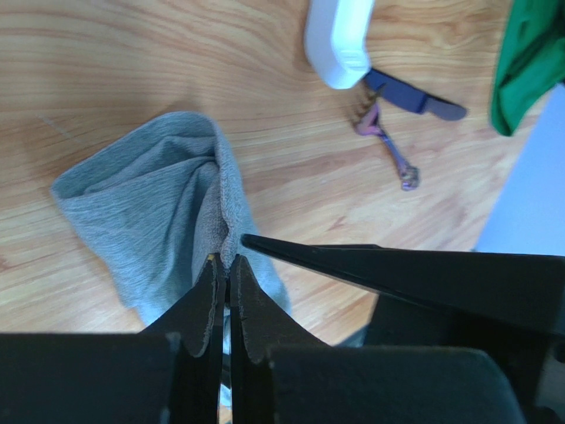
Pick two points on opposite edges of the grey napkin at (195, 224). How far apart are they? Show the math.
Actual size ≈ 6.9 cm
Opposite edges: (104, 260), (248, 205)
Size in the image = √((248 - 104)² + (260 - 205)²) = 154 px
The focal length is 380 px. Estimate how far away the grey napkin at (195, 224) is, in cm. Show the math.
Depth = focal length · actual size / size in the image = 380 · 6.9 / 154 = 17.0 cm
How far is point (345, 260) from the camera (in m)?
0.153
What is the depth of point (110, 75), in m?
0.155
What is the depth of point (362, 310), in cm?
48.5
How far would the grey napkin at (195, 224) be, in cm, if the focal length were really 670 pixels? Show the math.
Depth = focal length · actual size / size in the image = 670 · 6.9 / 154 = 30.0 cm
